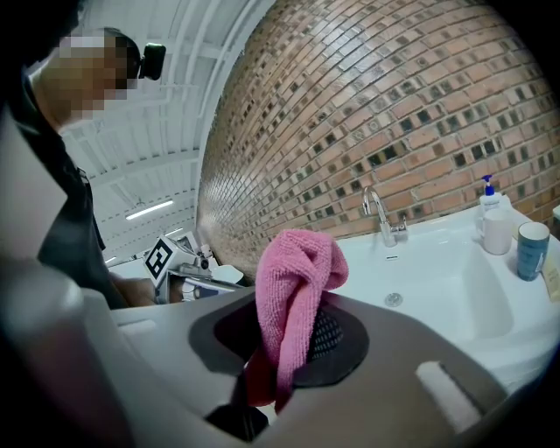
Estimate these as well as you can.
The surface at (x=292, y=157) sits 706 millimeters from the camera.
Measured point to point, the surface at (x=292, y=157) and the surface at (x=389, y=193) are 524 millimeters apart.
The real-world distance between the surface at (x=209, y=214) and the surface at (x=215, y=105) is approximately 1991 millimeters.
